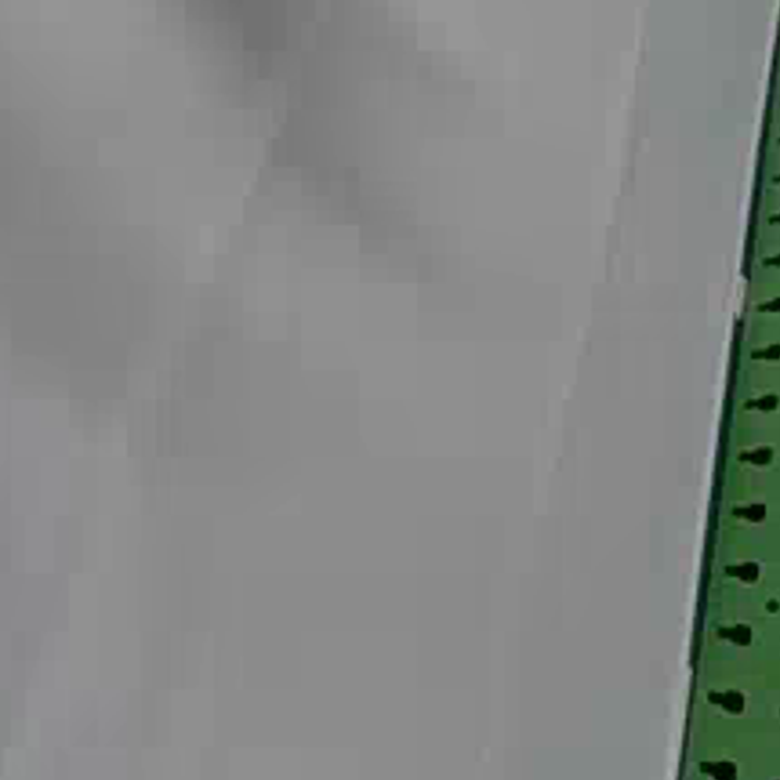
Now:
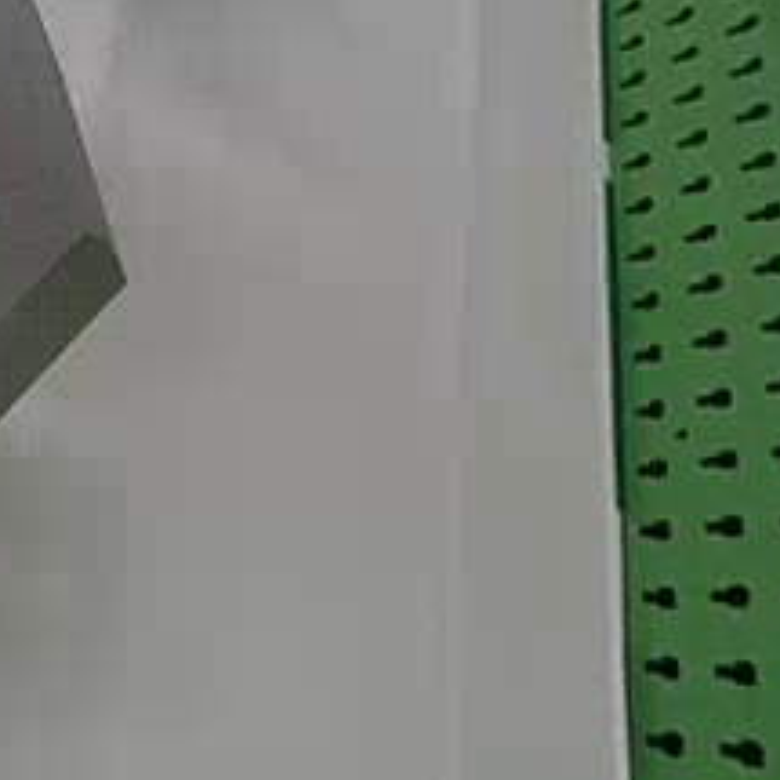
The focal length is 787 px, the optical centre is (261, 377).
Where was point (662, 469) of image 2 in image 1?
[744, 637]
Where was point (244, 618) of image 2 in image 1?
[295, 742]
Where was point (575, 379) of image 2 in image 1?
[667, 527]
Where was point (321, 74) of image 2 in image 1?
[458, 202]
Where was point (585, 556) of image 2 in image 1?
[647, 713]
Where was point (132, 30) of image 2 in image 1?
[283, 157]
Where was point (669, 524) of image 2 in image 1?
[742, 696]
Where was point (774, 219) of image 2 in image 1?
out of view
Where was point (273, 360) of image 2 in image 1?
[365, 490]
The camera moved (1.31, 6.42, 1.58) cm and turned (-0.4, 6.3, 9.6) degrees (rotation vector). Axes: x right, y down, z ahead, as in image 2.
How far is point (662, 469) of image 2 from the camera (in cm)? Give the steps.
In image 1: (744, 637)
Lens distortion: small
Without the rotation = (744, 637) rotated by (0.4, -6.3, -9.6) degrees = (664, 544)
Disparity in y = 544 - 469 = 75 px
Pixels from centre = 544 - 377 = 167 px
Depth = (focal length * move down - pixels from centre * move ahead) / disparity = (787 * 6.42 - 167 * 1.58) / 75 = (5052.54 - 263.86) / 75 = 4788.68 / 75 = 63.8 cm
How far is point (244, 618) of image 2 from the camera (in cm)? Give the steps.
In image 1: (295, 742)
Lens distortion: small
Without the rotation = (295, 742) rotated by (0.4, -6.3, -9.6) degrees = (268, 731)
Disparity in y = 731 - 618 = 113 px
Pixels from centre = 731 - 377 = 354 px
Depth = (focal length * move down - pixels from centre * move ahead) / disparity = (787 * 6.42 - 354 * 1.58) / 113 = (5052.54 - 559.32) / 113 = 4493.22 / 113 = 39.8 cm
